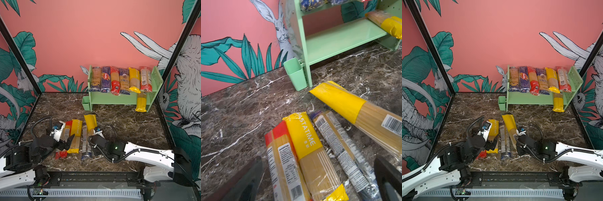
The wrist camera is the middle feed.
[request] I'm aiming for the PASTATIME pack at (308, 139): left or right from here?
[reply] Left.
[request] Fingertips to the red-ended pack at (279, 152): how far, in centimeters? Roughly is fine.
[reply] I'd put it at 26 cm.
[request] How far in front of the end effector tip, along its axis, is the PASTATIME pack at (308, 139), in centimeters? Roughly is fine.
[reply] 19 cm forward.
